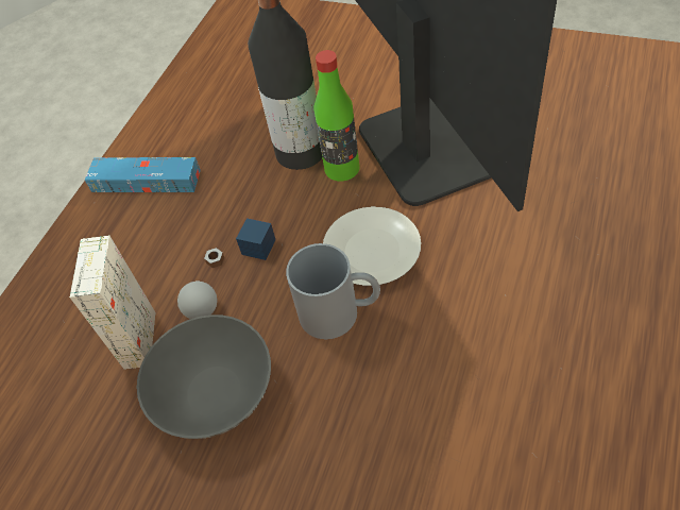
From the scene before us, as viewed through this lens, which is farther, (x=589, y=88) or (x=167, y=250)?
(x=589, y=88)

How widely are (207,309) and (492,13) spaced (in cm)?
54.8

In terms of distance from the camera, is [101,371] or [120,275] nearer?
[120,275]

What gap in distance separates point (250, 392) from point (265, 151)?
467 mm

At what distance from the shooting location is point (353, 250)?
1079mm

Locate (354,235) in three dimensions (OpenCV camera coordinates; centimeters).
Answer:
(2.2, -3.1, 109.6)

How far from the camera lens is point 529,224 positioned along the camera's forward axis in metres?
1.08

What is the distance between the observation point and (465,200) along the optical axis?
1120mm

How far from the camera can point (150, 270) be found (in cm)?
110.2

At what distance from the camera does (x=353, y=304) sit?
3.201ft

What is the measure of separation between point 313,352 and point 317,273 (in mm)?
112

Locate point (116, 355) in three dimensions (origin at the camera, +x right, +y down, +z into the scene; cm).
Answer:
(-30.9, 13.9, 96.7)

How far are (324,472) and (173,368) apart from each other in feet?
0.84

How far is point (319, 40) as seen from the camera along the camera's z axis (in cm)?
140.5

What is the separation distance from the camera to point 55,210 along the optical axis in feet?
8.04

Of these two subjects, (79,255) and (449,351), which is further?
(449,351)

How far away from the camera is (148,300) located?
1.02 meters

